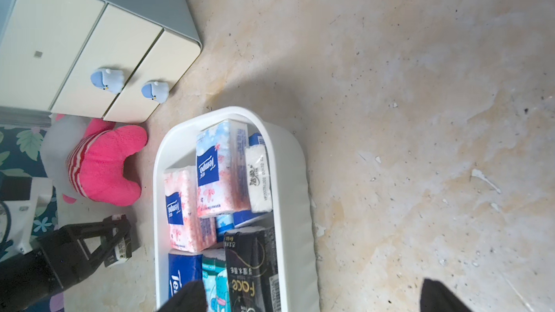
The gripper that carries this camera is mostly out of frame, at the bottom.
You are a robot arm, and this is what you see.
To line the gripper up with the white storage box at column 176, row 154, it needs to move 14 centimeters to the left.
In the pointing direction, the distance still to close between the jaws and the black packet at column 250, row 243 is 8 centimeters.
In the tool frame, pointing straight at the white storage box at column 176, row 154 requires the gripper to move down.
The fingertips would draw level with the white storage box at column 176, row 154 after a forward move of 19 centimeters.
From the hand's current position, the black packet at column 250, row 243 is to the left.
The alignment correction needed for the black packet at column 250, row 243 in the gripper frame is 4 centimeters to the left and 5 centimeters down.
